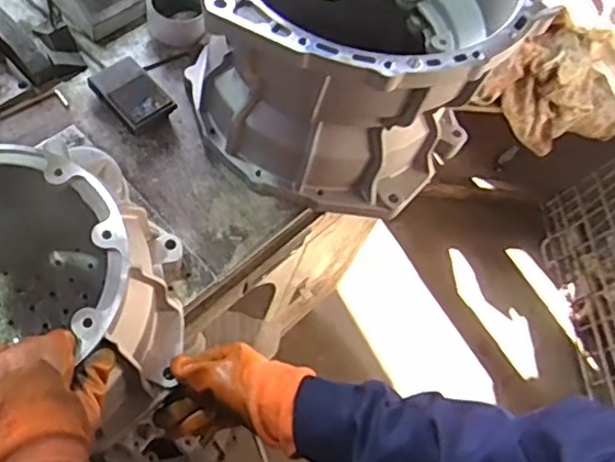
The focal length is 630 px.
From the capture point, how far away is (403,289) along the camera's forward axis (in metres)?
1.75

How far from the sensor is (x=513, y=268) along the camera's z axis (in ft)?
6.08

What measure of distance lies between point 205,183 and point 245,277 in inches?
4.76

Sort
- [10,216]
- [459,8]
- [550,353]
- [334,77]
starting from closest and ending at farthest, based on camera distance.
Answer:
[334,77]
[10,216]
[459,8]
[550,353]

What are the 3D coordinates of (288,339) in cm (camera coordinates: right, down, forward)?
(-5.7, 26.2, 159.2)

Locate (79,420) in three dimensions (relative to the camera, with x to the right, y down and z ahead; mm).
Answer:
(-162, 135, 436)

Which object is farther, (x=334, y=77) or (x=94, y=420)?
(x=334, y=77)

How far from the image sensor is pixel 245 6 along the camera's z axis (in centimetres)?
54.8

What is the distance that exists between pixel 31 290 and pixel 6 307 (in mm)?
31

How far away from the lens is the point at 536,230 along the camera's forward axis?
1797 mm

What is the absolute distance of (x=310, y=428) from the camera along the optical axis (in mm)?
523

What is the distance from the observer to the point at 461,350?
167.1cm

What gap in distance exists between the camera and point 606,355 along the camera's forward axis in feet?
4.82

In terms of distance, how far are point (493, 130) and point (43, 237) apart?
1.47 m

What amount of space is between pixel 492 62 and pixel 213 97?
0.31 m

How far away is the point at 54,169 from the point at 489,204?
1.46m

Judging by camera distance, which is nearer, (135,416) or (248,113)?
(135,416)

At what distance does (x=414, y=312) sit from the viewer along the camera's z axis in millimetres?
1745

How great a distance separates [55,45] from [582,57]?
1.05 metres

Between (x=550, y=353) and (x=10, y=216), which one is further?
(x=550, y=353)

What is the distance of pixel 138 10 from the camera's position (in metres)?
0.83

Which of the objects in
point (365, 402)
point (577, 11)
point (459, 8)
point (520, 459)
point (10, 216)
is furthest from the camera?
point (577, 11)

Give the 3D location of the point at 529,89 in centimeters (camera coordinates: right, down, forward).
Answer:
(42.3, -28.1, 132.4)
